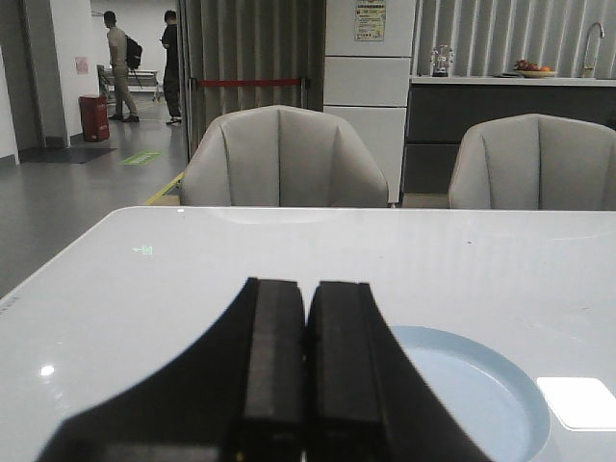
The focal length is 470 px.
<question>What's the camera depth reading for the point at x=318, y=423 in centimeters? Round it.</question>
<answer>About 7 centimetres</answer>
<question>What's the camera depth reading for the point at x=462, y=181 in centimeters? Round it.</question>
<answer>About 103 centimetres</answer>
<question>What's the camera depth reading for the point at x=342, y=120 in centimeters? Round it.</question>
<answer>About 122 centimetres</answer>
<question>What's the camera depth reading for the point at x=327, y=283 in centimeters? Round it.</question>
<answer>About 11 centimetres</answer>
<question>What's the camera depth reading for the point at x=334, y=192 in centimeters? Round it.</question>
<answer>About 116 centimetres</answer>
